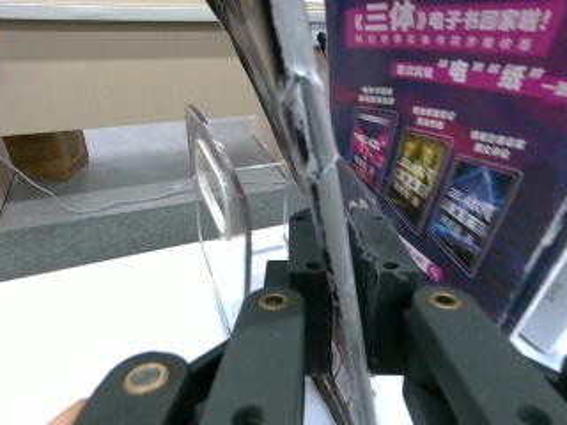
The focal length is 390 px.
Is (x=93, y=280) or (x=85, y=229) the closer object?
(x=93, y=280)

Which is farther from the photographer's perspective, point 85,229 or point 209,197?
point 85,229

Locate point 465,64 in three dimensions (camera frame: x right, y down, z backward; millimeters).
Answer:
(102, -83, -208)

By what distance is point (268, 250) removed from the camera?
0.360 m

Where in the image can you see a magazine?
(319, 204)

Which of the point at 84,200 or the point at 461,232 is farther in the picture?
the point at 84,200

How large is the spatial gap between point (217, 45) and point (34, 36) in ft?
1.797

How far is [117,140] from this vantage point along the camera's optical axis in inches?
81.74

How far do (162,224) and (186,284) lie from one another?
4.022 ft

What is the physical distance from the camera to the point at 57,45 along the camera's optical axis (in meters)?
1.212

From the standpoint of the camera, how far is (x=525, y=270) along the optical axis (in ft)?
0.652

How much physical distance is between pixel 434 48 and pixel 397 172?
0.086m

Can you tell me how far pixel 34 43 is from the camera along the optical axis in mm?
1188

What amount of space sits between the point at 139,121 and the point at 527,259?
1.449 meters

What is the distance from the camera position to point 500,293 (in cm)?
21.4

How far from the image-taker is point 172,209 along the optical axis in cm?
157.9

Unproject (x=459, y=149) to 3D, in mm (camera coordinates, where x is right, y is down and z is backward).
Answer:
(106, -38, -224)

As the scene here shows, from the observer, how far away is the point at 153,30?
128.3 cm
